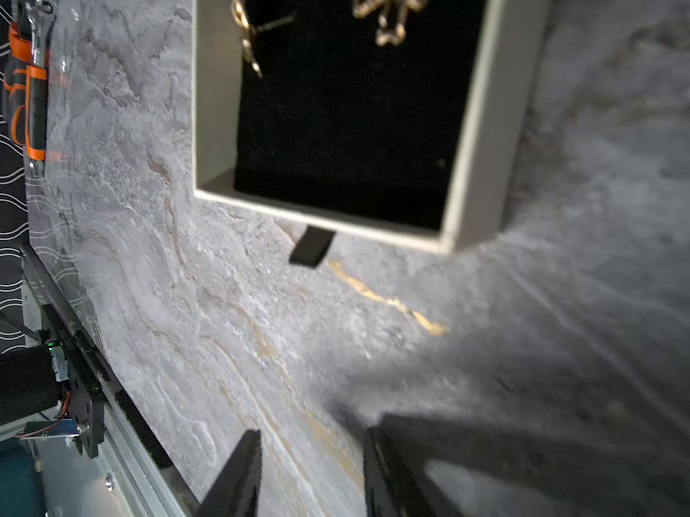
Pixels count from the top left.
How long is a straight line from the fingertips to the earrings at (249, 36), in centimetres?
The fingertips are 10.8 cm from the earrings at (249, 36).

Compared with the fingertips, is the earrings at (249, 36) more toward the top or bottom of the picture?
The earrings at (249, 36) is closer to the top edge than the fingertips.

